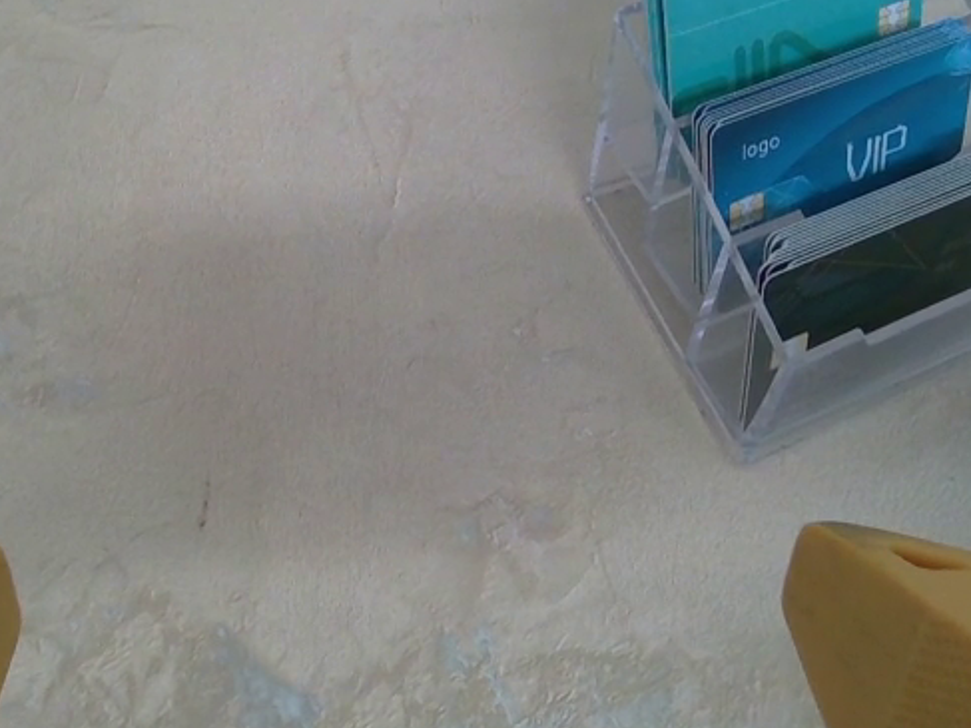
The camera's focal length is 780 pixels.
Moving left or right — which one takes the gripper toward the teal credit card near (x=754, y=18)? Right.
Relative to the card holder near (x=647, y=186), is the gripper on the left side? Yes.
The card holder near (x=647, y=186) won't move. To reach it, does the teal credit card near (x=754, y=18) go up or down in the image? Down.
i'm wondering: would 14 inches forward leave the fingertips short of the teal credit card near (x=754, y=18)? No.
